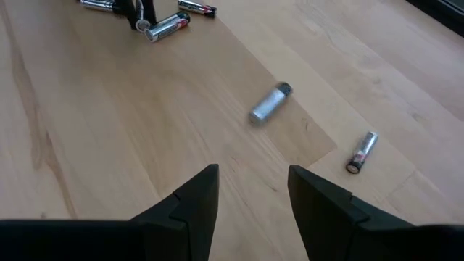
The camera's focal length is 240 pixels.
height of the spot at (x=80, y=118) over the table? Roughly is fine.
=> Its height is 0 inches.
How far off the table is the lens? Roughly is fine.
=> The camera is at 6 inches.
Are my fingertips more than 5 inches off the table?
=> No
